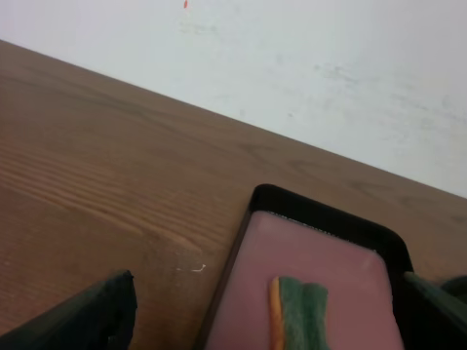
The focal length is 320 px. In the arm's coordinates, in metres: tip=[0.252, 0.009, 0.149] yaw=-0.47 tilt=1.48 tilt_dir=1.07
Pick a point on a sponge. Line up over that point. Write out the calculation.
Sponge: at (298, 312)
Spot straight below the gripper: below the picture
Gap right in the picture ~ 0.078 m
Gap up in the picture ~ 0.102 m
Picture right, in the arm's axes = (cos(yaw), sin(yaw)) = (cos(-0.47), sin(-0.47)) = (0.892, -0.453)
Picture up, in the arm's axes = (-sin(yaw), cos(yaw)) = (0.453, 0.892)
Move = gap right * picture right + gap up * picture up = 0.078 * (0.892, -0.453) + 0.102 * (0.453, 0.892) = (0.116, 0.056) m
Goal = tip + move = (0.252, 0.009) + (0.116, 0.056) = (0.368, 0.065) m
Length of the move = sqrt(0.116**2 + 0.056**2) = 0.129 m
Lined up to begin with (within 0.02 m)? 0.129 >= 0.02, so no
